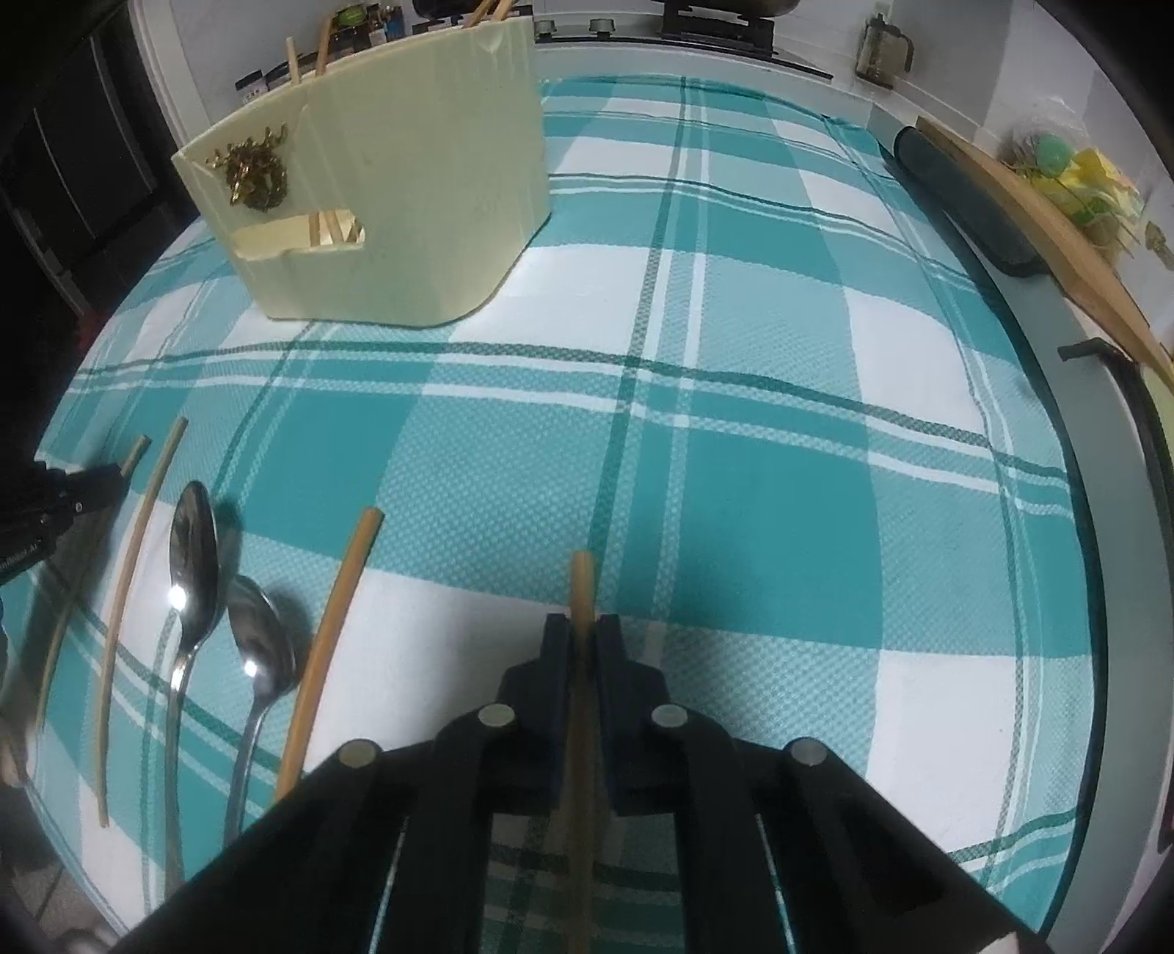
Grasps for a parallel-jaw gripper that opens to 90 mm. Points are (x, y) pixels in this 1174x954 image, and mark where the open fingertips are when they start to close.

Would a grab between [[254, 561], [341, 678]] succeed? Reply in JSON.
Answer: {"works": true}

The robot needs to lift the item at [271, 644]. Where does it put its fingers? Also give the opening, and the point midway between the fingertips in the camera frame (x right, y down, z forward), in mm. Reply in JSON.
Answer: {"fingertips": [[227, 624], [347, 646]], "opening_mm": 58, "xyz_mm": [-100, 43, 122]}

